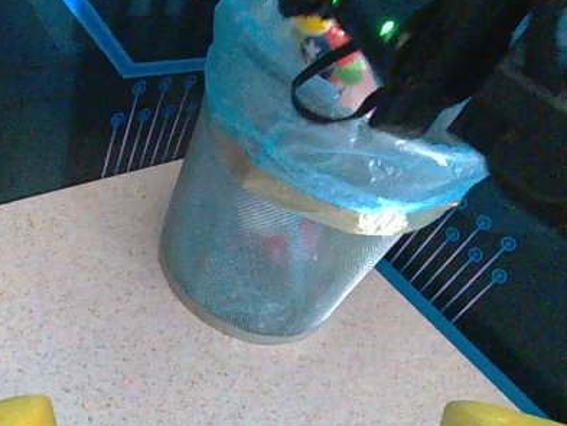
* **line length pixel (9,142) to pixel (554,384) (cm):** 66.7
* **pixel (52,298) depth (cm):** 51.1
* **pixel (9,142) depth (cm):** 51.9
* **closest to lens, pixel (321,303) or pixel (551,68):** pixel (551,68)
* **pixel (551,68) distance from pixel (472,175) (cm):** 23.5
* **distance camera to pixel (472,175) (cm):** 43.5
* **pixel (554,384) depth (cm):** 68.9
